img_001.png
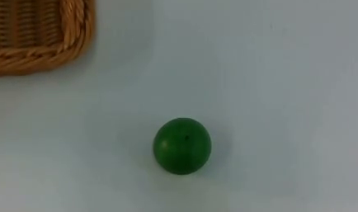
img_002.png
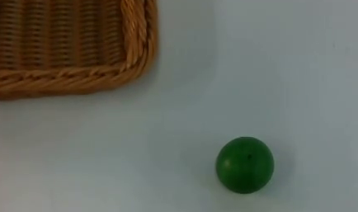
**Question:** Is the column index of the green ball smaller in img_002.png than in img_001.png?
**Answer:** no

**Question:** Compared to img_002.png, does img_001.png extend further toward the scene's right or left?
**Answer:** right

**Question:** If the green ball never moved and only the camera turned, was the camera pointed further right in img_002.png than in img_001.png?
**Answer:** no

